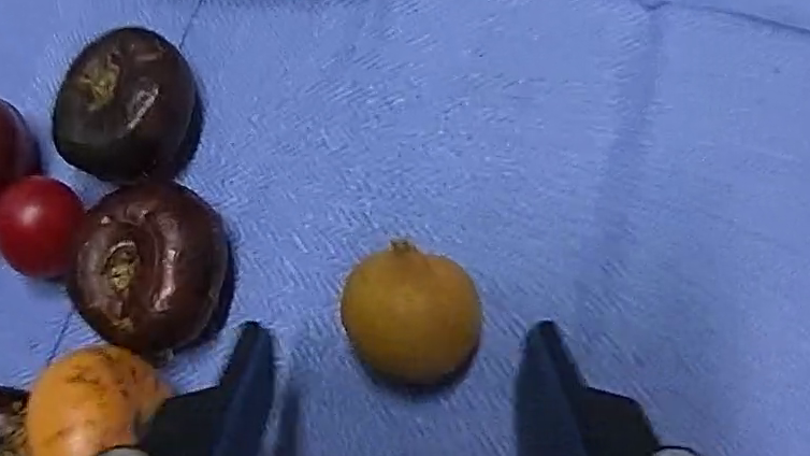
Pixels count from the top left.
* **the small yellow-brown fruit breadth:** 3 centimeters
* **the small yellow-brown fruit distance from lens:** 12 centimeters
